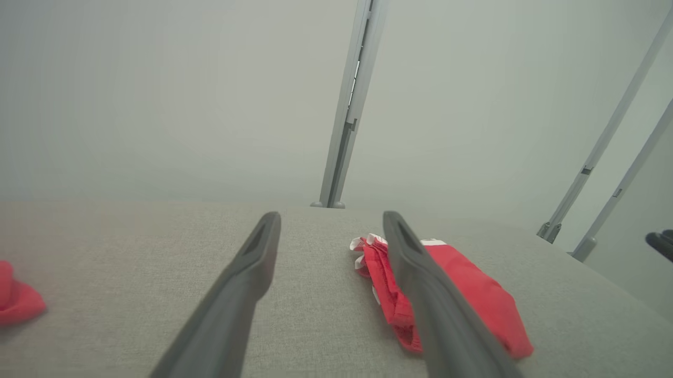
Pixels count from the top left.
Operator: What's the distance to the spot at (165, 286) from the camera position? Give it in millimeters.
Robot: Looks like 244 millimetres.
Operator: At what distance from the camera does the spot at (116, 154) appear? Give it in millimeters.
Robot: About 602 millimetres.
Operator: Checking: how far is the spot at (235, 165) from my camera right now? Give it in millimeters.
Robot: Approximately 684 millimetres.
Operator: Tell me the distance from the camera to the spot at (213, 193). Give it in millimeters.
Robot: About 705 millimetres from the camera.
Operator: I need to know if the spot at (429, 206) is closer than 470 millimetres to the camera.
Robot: no
